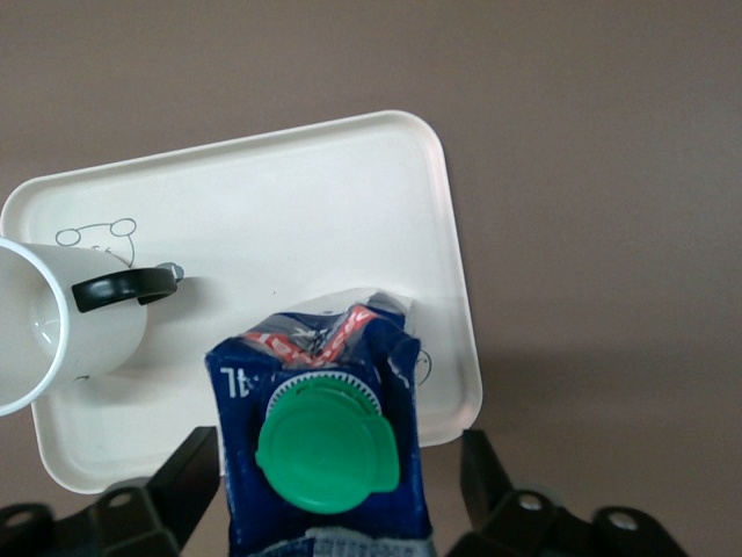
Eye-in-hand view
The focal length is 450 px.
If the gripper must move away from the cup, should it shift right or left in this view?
right
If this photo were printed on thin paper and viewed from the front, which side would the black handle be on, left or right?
left
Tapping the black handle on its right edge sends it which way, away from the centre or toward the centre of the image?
away from the centre
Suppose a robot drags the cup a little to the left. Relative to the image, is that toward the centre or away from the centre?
away from the centre
